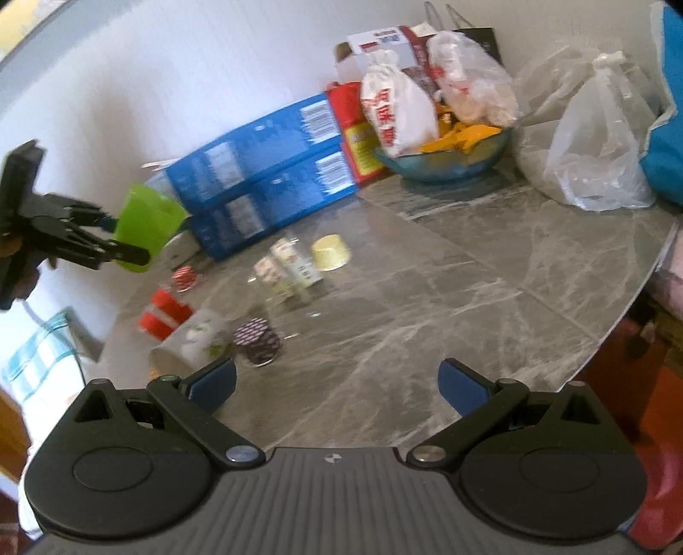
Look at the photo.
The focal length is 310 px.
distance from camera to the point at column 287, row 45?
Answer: 632mm
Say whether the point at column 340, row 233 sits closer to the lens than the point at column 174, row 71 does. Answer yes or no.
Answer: yes
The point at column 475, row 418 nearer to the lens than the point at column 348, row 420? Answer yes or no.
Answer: yes
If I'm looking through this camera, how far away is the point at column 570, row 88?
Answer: 313mm
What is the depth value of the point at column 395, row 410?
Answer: 219mm
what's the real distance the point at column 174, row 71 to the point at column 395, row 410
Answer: 827mm
